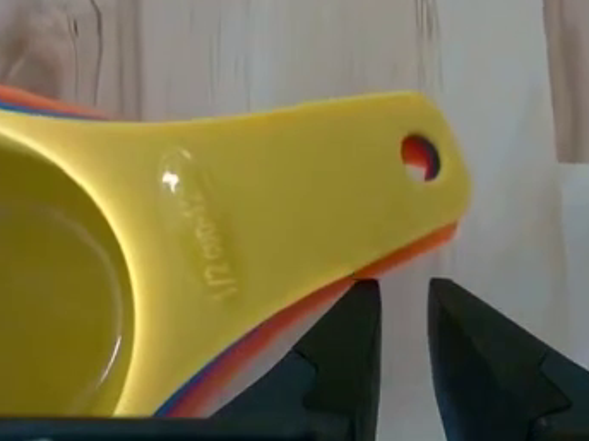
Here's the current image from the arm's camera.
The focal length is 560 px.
**Question:** hand lined up w/ the yellow measuring cup to within 4 cm?
**Answer:** no

